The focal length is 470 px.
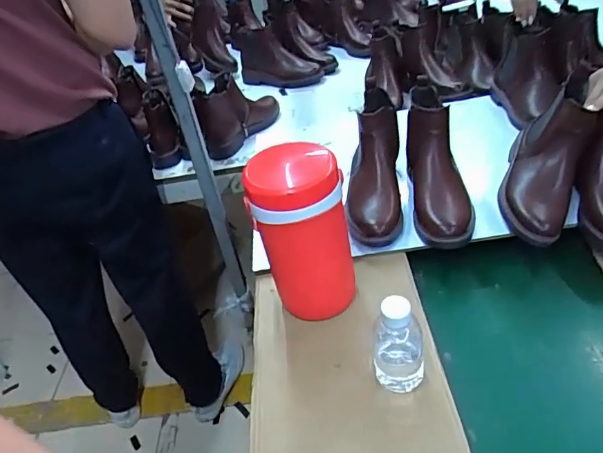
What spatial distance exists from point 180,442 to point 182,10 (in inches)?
54.33

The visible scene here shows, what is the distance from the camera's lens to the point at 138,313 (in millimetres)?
1223

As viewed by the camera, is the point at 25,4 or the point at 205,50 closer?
the point at 25,4

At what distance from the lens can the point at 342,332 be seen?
65.4 cm

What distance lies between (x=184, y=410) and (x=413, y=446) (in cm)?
107.6

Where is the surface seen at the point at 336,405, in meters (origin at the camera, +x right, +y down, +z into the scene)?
(0.043, 0.220, 0.574)

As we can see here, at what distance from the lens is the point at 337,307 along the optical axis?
2.206ft

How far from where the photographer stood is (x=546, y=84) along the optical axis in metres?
0.934

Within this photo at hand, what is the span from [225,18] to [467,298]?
1.798 meters

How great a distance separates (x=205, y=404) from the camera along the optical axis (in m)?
1.414

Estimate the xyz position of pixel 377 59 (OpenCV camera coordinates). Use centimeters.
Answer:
(19.4, -42.1, 118.3)

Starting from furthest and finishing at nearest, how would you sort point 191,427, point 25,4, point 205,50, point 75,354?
1. point 205,50
2. point 191,427
3. point 75,354
4. point 25,4

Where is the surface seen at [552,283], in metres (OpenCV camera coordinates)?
(0.388, 0.088, 0.721)

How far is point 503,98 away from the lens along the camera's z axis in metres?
1.088

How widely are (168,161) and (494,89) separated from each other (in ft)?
2.692

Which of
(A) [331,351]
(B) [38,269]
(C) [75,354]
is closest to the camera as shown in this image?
(A) [331,351]

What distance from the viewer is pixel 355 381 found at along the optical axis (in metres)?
0.591

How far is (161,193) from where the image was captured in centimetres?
118.0

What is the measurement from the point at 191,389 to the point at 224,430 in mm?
156

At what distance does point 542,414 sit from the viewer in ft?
1.827

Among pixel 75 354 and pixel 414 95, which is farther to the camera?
pixel 75 354

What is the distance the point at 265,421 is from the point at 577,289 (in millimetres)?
499

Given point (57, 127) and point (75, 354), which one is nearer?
point (57, 127)
